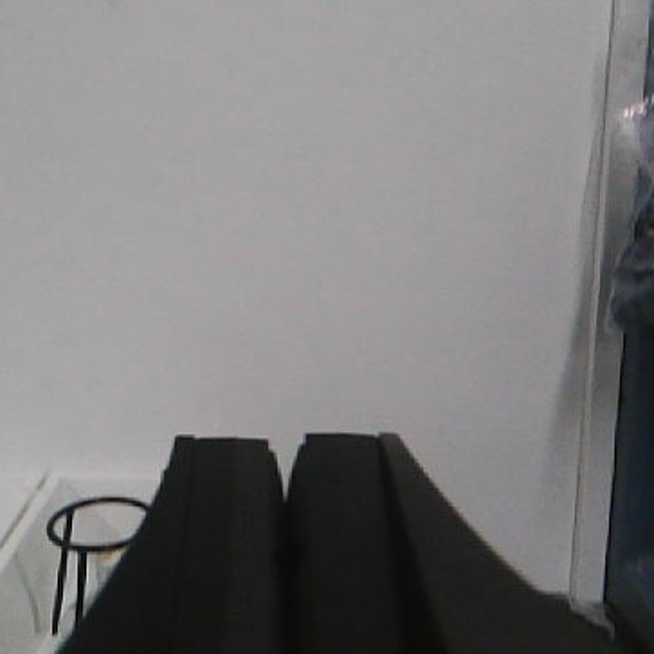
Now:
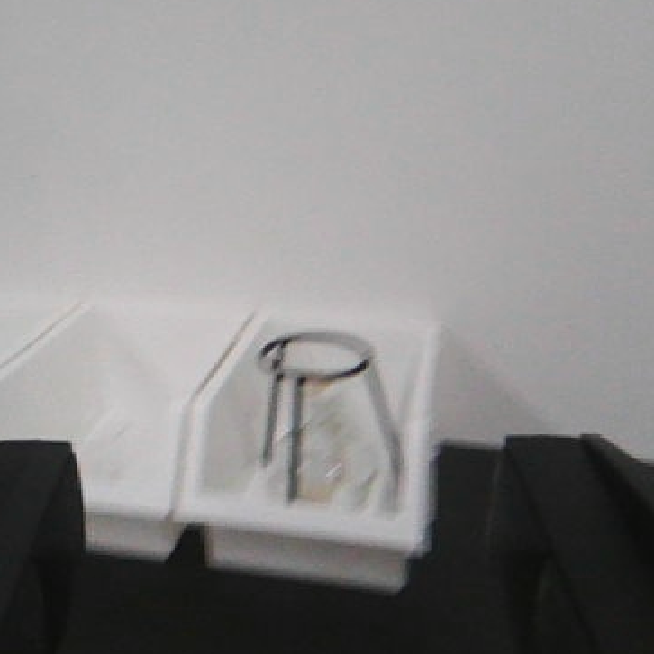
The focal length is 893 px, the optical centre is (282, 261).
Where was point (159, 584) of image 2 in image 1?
out of view
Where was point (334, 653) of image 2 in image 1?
out of view
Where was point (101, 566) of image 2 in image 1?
out of view
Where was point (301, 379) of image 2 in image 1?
[86, 550]
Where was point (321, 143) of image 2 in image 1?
[107, 312]
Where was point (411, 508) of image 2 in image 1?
out of view
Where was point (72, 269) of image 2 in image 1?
out of view
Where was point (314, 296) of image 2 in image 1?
[105, 456]
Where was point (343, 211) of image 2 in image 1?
[130, 375]
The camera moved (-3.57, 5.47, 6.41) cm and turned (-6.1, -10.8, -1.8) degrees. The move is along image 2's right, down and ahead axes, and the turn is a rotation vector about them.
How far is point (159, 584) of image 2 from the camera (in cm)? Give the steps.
Match in image 1: out of view, so can't triangulate
Depth ≈ 60.3 cm
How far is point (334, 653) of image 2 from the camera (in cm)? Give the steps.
Match in image 1: out of view, so can't triangulate
Depth ≈ 54.5 cm
